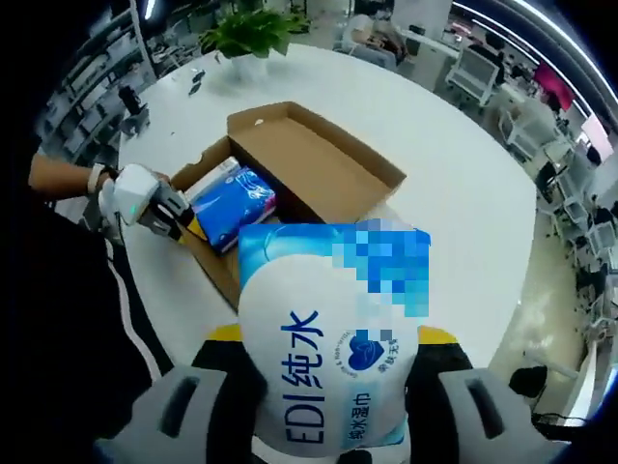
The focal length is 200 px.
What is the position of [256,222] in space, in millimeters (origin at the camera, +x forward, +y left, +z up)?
(328, 111, 23)

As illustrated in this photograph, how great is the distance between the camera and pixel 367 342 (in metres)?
0.072

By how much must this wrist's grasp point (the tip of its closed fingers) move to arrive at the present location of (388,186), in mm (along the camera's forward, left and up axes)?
(207, -103, 143)

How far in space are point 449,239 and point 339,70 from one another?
0.785 metres

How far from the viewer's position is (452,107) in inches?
23.35

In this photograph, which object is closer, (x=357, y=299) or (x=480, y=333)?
(x=357, y=299)

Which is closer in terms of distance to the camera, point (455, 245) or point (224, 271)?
point (224, 271)

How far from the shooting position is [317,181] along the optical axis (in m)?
0.300

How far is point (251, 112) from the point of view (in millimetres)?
329

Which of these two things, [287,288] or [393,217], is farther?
[393,217]

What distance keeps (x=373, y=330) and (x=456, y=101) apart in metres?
2.851

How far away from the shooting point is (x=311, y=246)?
0.286ft

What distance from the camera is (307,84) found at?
22.54 inches

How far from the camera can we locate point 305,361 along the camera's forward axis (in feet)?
0.229

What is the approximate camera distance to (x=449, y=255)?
347 mm

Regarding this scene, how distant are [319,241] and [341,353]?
0.158 ft

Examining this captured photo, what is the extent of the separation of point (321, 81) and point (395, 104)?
0.281 m

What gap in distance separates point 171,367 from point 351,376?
390mm

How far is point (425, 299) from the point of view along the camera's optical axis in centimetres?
8.3

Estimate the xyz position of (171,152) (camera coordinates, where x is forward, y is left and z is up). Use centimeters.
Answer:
(44.0, 44.7, 25.0)

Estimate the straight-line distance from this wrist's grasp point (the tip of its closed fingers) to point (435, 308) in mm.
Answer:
270

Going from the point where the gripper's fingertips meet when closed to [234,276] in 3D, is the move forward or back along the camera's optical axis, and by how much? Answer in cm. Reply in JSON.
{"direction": "forward", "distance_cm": 18.4}

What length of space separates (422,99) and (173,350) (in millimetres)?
1049

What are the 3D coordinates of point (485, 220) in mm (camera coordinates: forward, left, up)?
(384, -400, 39)

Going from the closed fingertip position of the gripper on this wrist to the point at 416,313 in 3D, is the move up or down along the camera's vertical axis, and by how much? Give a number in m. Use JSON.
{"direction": "up", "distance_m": 0.021}
